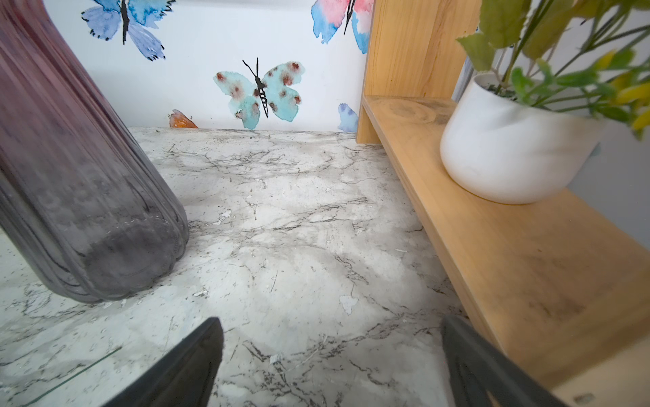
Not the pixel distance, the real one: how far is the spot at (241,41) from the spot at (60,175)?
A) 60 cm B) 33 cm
B)

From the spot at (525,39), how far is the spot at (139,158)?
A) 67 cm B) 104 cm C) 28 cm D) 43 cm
C)

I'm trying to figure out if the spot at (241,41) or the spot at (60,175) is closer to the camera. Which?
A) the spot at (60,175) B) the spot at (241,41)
A)

